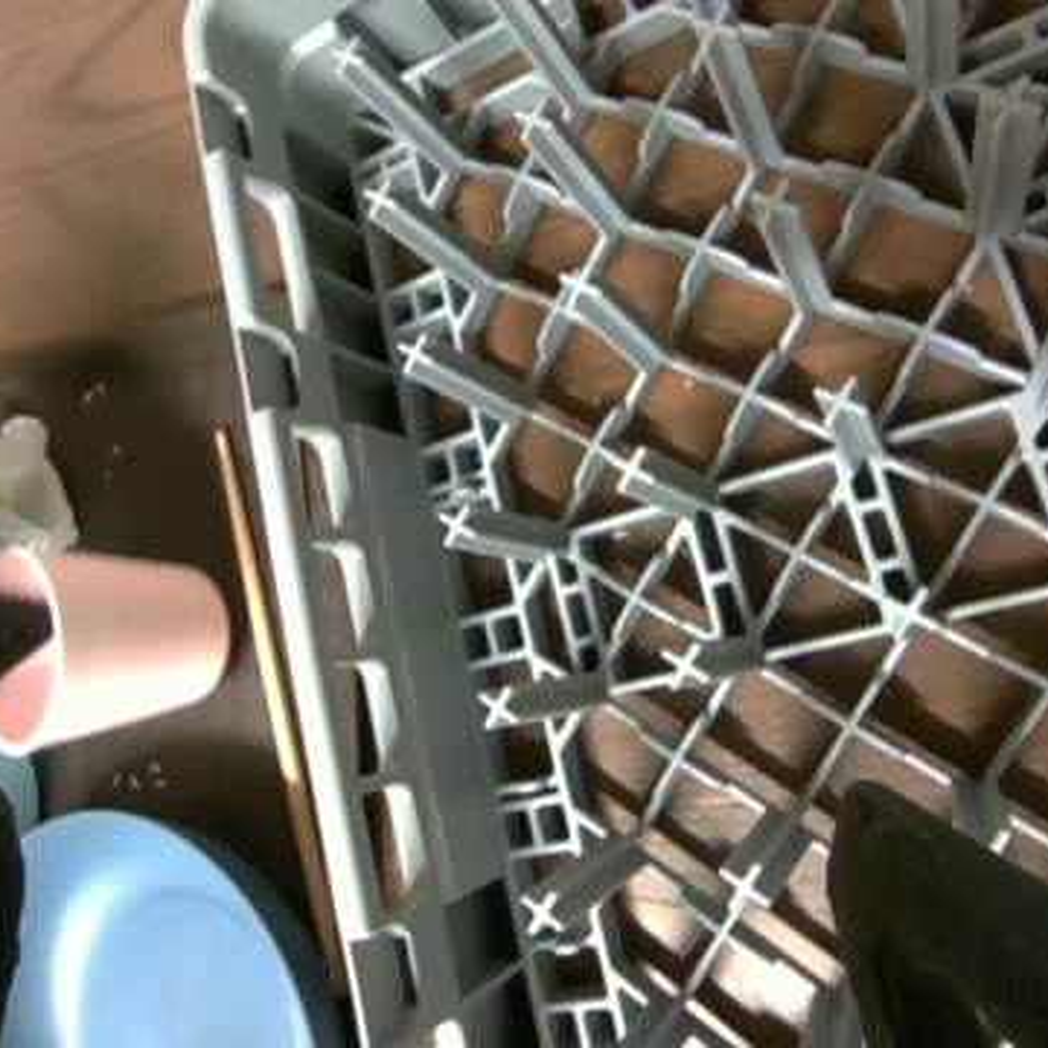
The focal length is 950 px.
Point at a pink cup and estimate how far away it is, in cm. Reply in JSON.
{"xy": [126, 665], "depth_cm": 36.4}
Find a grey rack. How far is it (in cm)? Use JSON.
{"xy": [475, 900], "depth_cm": 31.3}
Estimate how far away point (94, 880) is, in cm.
41.5
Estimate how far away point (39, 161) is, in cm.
51.6
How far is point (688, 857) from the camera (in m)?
0.311
